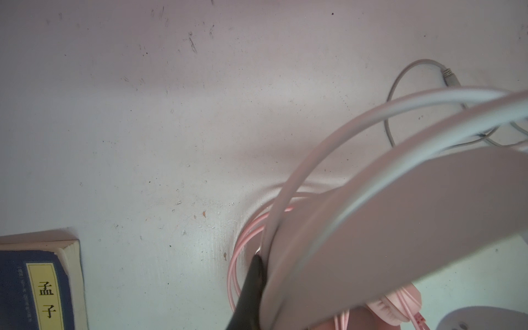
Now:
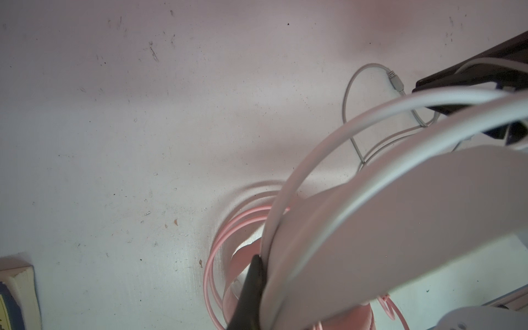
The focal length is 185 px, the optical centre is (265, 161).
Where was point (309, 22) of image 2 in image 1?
[356, 11]
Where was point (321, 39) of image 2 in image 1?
[368, 30]
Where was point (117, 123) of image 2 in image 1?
[155, 114]
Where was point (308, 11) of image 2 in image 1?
out of view
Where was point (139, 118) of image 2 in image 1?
[175, 110]
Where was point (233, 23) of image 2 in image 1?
[273, 12]
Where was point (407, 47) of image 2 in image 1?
[469, 41]
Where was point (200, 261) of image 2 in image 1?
[225, 254]
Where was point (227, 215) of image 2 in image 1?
[253, 212]
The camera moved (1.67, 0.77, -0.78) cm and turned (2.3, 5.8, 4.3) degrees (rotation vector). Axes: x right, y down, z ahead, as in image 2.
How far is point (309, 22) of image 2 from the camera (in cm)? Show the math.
Match in image 1: (356, 11)
Lens distortion: small, but non-square pixels can throw off triangulation
Estimated depth ≈ 27.0 cm
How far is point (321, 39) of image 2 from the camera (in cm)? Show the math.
Match in image 1: (368, 30)
Lens distortion: small, but non-square pixels can throw off triangulation
Estimated depth ≈ 27.6 cm
